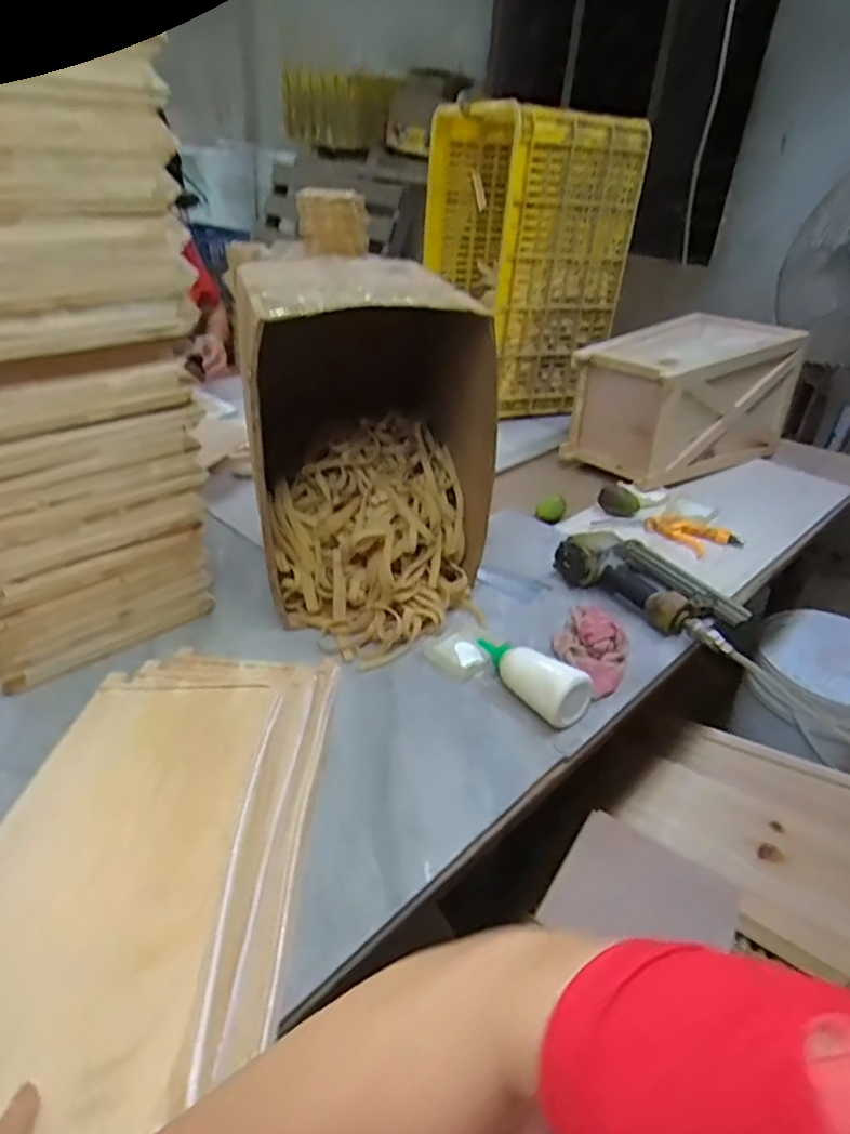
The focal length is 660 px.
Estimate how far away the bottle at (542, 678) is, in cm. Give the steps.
Edges: (481, 637), (579, 720)
True size ≈ 14.6 cm
Size in the image = √((579 - 481)² + (720 - 637)²) = 128 px
Depth = focal length × true size / size in the image = 660 × 14.6 / 128 = 75.3 cm
